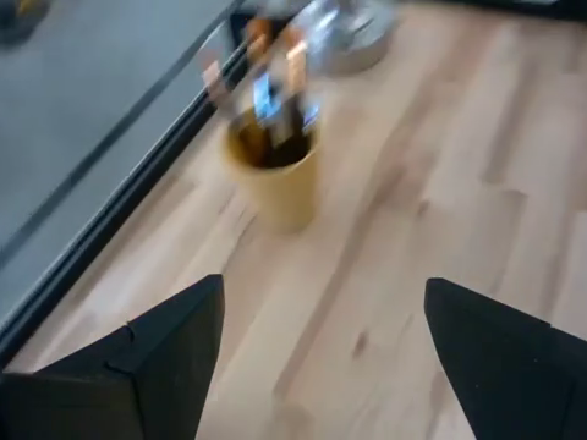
Q: I want to know how far point [268, 324] is from the camera. Round it.
A: 14 inches
Q: How far from the camera would you say point [102, 62] is? Round it.
A: 83 inches
Q: How far is point [345, 216] beyond point [563, 323] as seen from the camera? Round it.
A: 3 inches
Q: Which is at less depth: point [543, 42] or point [343, 194]?
A: point [343, 194]
Q: Tell me how far into the scene point [385, 114] sits, measured from the camera. Round it.
A: 18 inches
